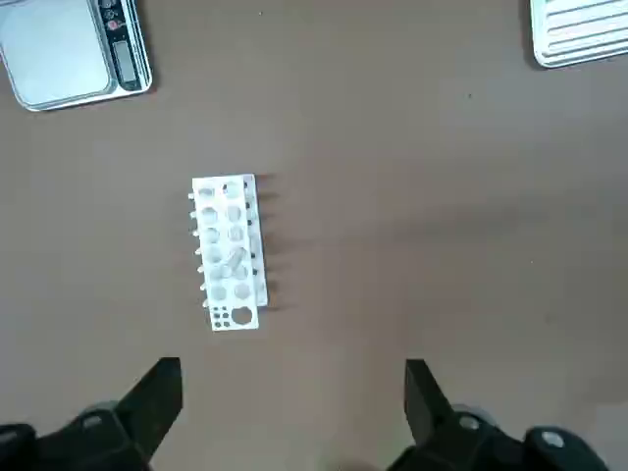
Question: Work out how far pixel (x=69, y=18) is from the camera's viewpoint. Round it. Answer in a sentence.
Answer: From where the picture was taken, pixel (x=69, y=18) is about 54 centimeters away.

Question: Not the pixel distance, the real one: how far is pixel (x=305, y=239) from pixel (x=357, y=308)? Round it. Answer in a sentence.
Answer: A straight line from pixel (x=305, y=239) to pixel (x=357, y=308) would be 15 centimeters long.

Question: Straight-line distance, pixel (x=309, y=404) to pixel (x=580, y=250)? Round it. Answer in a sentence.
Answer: The Euclidean distance from pixel (x=309, y=404) to pixel (x=580, y=250) measures 53 centimeters.

